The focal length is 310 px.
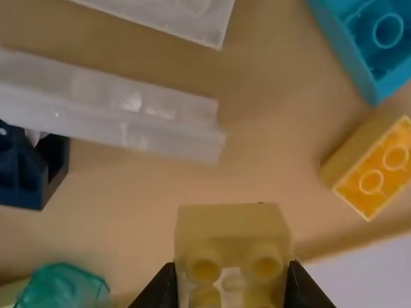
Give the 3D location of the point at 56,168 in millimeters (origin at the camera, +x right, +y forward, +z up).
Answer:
(-69, 148, -7)

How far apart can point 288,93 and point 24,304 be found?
6.71 inches

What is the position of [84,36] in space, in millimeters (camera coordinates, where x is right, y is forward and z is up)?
(-53, 140, 51)

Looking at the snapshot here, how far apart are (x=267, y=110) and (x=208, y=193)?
54 millimetres

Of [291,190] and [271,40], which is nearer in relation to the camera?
[271,40]

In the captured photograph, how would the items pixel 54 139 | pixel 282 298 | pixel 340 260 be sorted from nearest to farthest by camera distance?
1. pixel 282 298
2. pixel 54 139
3. pixel 340 260

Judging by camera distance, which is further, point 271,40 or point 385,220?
point 385,220

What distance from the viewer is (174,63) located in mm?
145

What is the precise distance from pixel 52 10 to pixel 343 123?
146 millimetres

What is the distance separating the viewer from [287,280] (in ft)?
0.268

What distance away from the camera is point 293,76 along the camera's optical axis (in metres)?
0.149

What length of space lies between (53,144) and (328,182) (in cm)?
13.5

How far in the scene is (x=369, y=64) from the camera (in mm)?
134

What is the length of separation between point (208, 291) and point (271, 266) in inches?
0.72

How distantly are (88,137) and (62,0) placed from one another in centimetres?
6.2

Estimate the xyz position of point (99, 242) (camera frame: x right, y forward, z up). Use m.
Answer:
(-0.059, 0.173, -0.050)

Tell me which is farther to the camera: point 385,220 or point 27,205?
point 385,220

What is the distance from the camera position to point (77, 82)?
141mm

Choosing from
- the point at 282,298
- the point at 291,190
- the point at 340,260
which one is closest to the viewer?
the point at 282,298

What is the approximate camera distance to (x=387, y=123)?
0.145 m

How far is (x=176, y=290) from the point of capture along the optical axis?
0.279 feet

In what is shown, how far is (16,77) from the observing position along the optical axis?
0.126m

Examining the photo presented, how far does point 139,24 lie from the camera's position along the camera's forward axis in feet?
0.456
